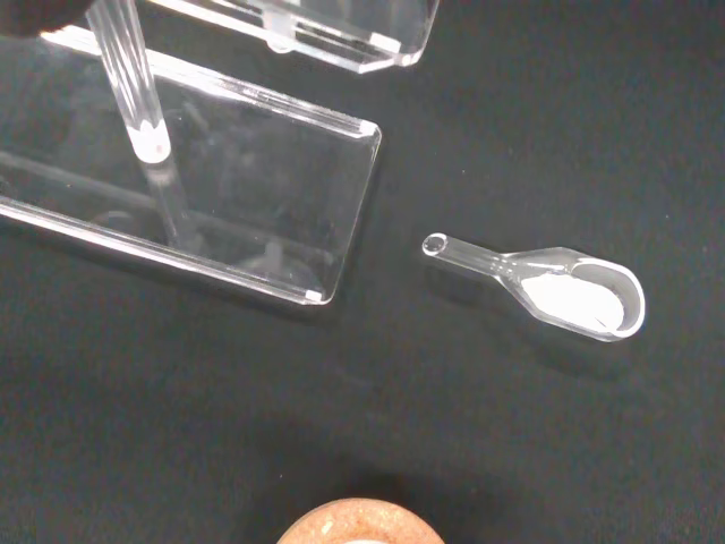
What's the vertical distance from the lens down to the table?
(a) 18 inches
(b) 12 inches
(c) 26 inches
b
